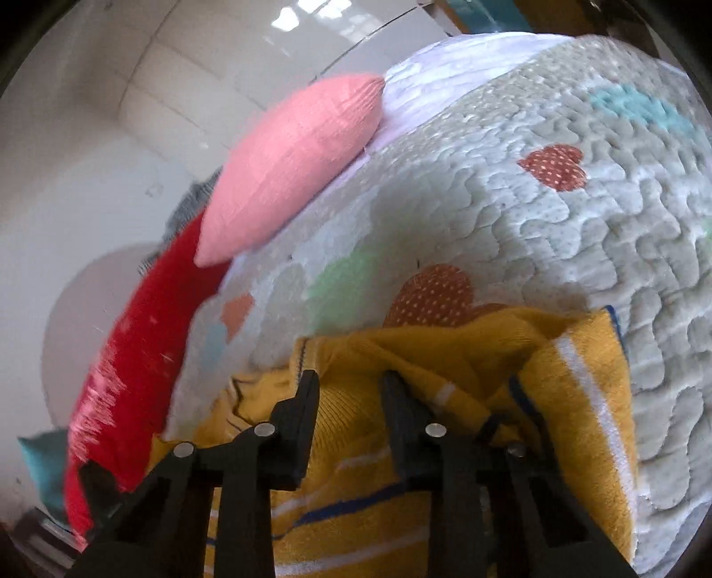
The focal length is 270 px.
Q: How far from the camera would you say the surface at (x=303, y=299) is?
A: About 22.8 centimetres
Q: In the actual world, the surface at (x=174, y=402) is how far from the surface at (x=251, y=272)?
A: About 30.2 centimetres
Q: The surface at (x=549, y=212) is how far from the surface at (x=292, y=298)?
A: About 21.1 centimetres
